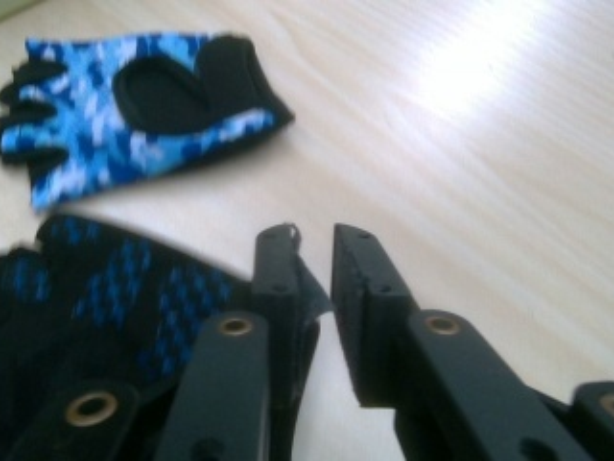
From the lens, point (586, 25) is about 29.3 cm away.
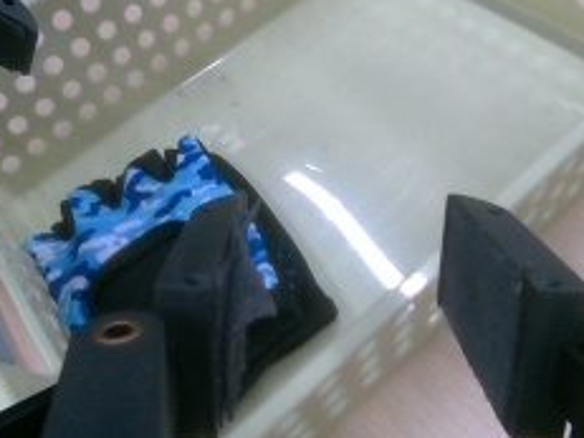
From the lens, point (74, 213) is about 24.1 cm away.
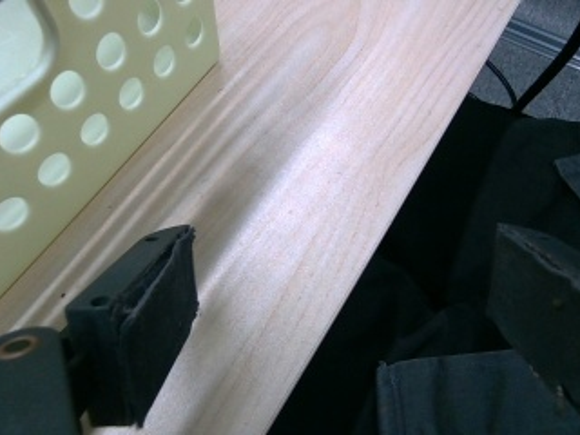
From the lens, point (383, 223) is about 12.3 cm away.
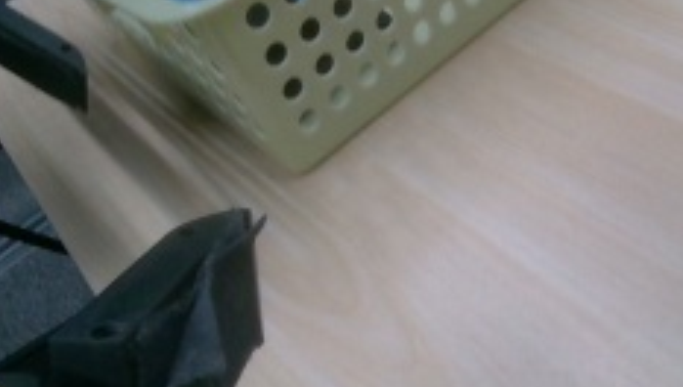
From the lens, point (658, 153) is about 20.6 cm away.
